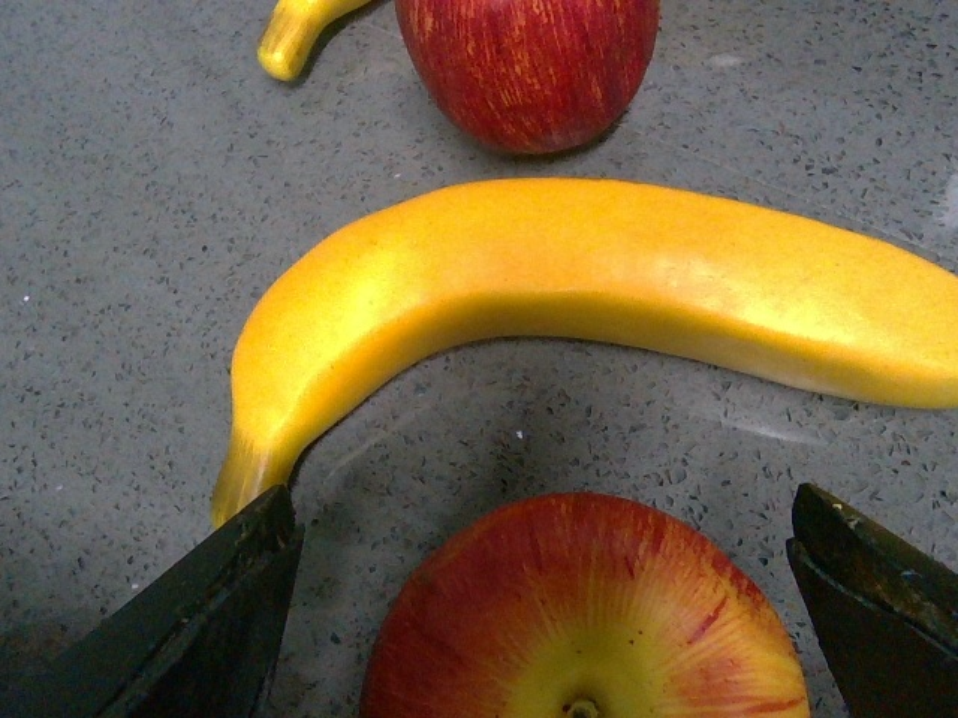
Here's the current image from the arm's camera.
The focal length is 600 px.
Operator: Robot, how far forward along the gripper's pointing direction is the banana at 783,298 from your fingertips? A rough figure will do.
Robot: About 4cm.
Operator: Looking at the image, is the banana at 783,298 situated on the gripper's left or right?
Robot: The banana at 783,298? right.
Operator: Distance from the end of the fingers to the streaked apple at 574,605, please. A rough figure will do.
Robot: About 2cm from the streaked apple at 574,605.
